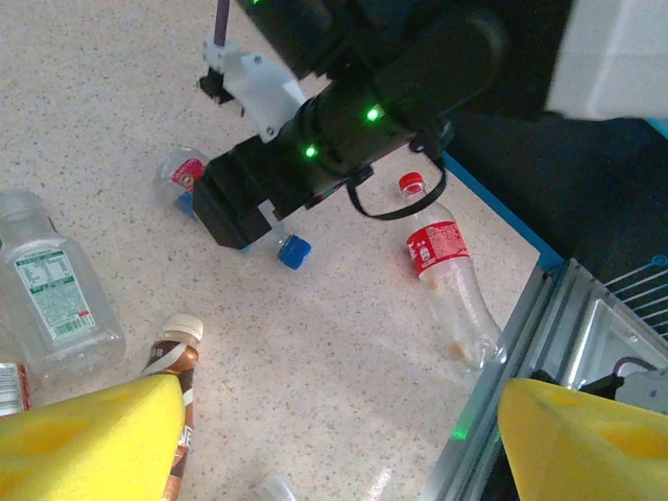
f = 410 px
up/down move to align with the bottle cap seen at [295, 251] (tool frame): 10.9cm down.
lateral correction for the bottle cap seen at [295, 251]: Left.
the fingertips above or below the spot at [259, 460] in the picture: Above.
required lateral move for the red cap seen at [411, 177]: Right.
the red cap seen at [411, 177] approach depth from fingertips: 42.7cm.
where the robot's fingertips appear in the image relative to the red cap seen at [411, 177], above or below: Below.
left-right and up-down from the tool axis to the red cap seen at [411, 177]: 8.8cm right / 7.8cm down.
